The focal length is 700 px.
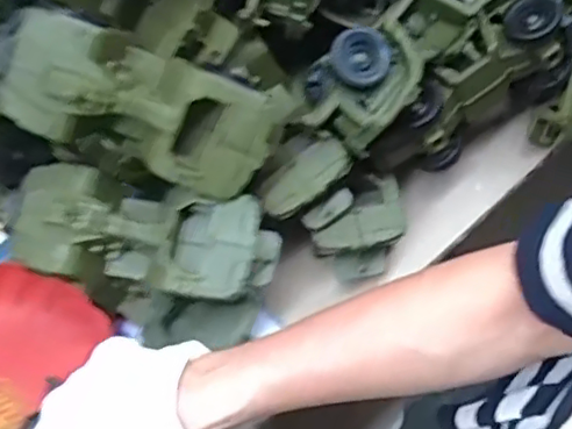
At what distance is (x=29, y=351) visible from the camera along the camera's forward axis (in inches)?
24.48

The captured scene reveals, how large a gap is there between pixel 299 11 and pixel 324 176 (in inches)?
5.04

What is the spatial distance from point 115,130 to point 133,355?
160 millimetres

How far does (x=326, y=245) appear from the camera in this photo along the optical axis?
578 millimetres

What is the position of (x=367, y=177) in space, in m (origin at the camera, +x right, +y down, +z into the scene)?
(0.069, -0.031, 0.583)

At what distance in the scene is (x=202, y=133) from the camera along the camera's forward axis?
0.489 m

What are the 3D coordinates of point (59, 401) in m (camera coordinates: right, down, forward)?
(-0.148, 0.122, 0.464)

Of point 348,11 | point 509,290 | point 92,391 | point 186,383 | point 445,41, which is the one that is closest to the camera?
point 509,290

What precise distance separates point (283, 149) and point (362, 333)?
207 mm

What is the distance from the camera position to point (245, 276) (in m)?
0.496

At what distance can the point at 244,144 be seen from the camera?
18.69 inches

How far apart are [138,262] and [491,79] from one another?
31.4cm

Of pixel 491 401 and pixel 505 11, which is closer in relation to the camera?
pixel 491 401

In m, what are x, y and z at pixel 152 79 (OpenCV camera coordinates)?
(-0.095, -0.096, 0.501)

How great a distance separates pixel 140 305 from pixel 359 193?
0.207m

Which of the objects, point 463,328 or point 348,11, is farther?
point 348,11

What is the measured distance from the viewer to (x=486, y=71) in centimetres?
55.5

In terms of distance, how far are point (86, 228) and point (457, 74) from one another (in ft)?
1.010

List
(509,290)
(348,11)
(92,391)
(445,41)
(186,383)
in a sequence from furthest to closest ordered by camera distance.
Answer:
(348,11)
(445,41)
(92,391)
(186,383)
(509,290)

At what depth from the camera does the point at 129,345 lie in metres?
0.480

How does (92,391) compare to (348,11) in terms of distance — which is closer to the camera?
(92,391)

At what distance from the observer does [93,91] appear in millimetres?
446

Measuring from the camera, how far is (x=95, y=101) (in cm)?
44.8
